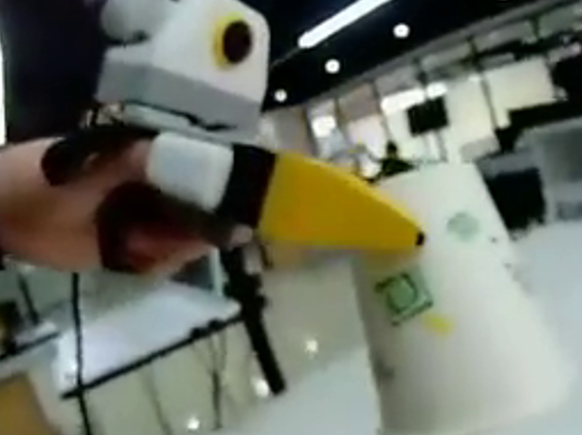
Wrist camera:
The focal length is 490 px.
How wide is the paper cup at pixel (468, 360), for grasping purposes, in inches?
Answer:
I'd say 2.1 in.
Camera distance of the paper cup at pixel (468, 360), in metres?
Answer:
0.139 m.
